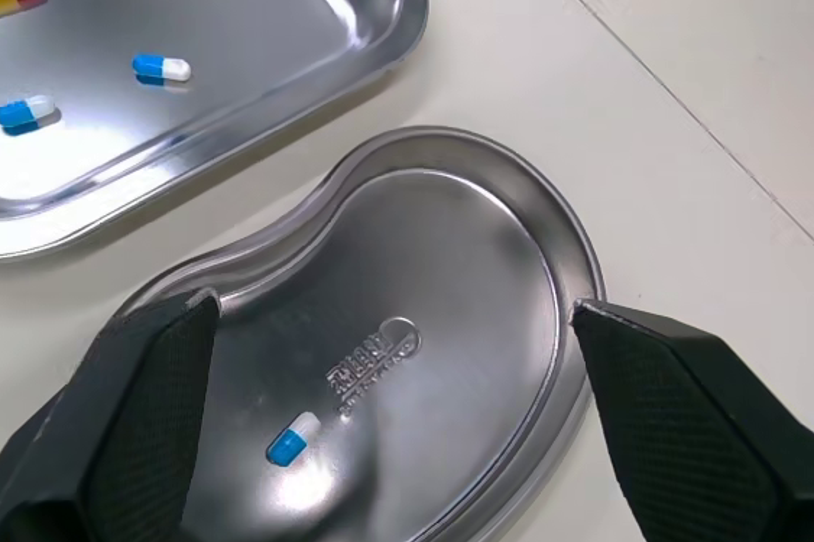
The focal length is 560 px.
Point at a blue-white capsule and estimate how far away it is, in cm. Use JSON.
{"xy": [304, 428], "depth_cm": 17.2}
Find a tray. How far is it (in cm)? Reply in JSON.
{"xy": [323, 12], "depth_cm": 23.4}
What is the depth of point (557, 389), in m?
0.184
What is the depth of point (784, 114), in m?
0.282
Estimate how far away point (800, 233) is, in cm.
25.6
